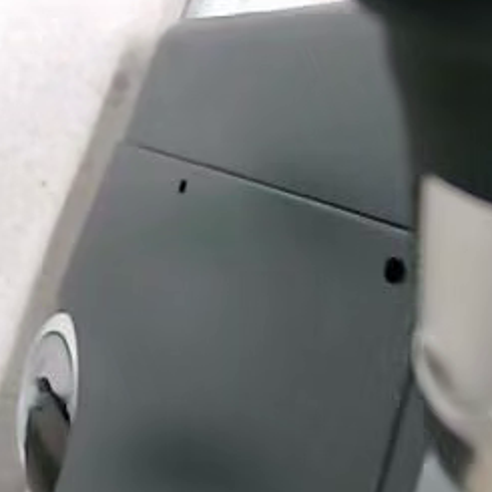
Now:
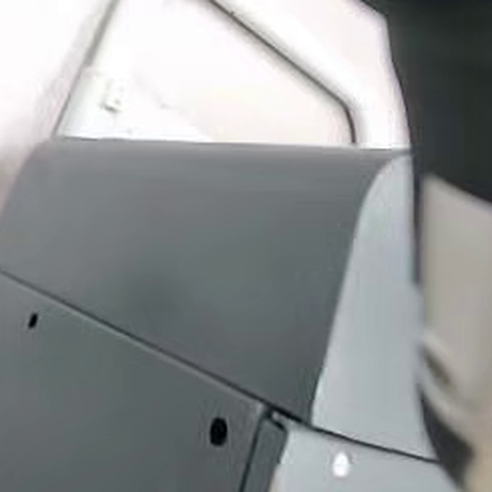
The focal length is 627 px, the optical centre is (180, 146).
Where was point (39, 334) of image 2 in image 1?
[190, 197]
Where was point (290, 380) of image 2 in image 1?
hidden
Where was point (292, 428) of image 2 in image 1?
hidden
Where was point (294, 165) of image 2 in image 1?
hidden
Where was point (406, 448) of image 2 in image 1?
out of view
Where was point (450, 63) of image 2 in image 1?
on the gripper
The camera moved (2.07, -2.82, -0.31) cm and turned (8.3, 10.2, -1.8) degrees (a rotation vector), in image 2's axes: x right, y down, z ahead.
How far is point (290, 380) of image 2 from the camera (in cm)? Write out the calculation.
Same point in image 1: hidden, so can't triangulate
Depth ≈ 25.2 cm
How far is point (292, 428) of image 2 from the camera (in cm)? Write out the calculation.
Same point in image 1: hidden, so can't triangulate
Depth ≈ 24.1 cm
